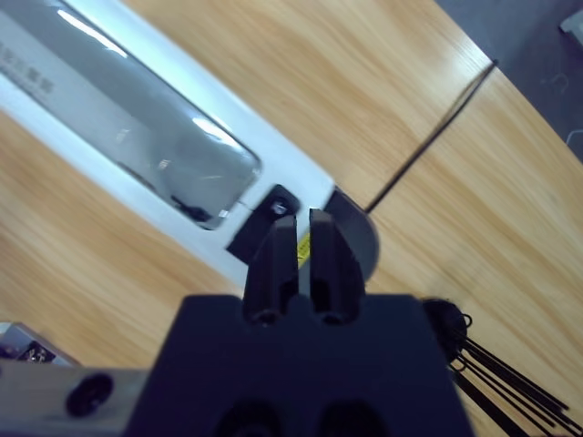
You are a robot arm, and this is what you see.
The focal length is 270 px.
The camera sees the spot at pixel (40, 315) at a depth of 34.9 centimetres.
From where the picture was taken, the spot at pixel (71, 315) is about 35.3 centimetres away.
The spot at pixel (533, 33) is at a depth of 116.0 centimetres.
